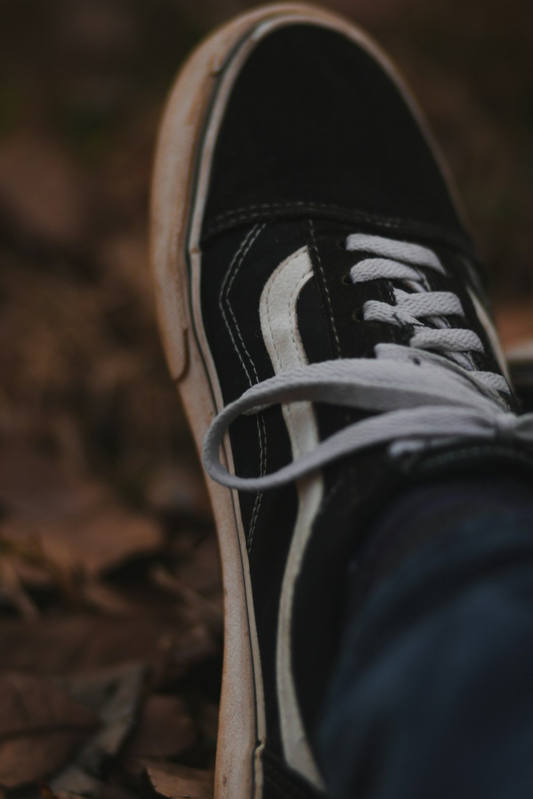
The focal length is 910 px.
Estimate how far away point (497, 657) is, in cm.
22.0
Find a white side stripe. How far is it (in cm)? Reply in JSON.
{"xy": [307, 490], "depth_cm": 28.8}
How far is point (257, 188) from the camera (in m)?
0.379
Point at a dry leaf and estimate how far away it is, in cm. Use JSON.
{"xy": [112, 717], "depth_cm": 32.4}
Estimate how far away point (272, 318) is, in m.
0.339
